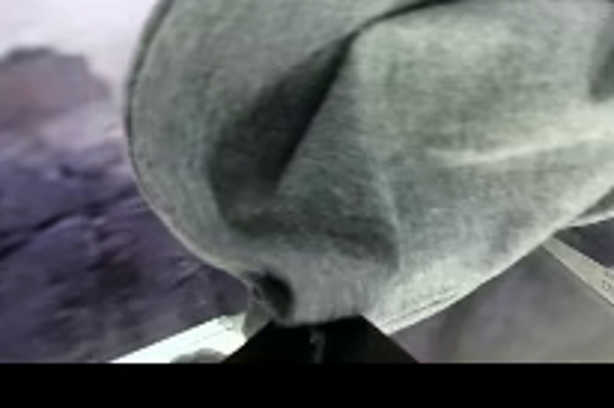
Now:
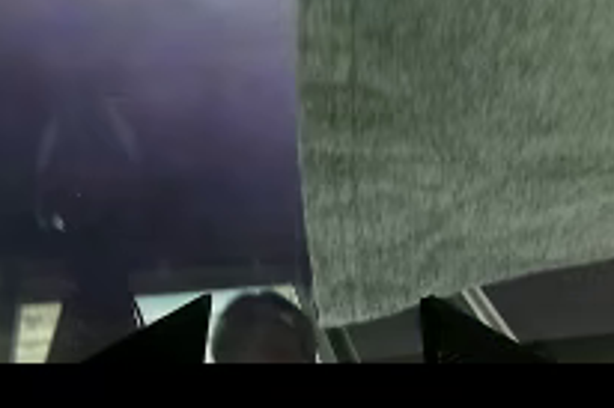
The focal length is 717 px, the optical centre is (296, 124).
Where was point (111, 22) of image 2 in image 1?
out of view
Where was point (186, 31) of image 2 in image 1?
out of view
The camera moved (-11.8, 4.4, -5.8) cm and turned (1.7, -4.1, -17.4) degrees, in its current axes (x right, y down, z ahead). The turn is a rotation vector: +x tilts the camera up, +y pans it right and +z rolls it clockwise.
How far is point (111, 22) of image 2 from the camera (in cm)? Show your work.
Match in image 1: out of view, so can't triangulate
Depth ≈ 20.1 cm
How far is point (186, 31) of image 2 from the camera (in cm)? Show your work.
Match in image 1: out of view, so can't triangulate
Depth ≈ 20.8 cm
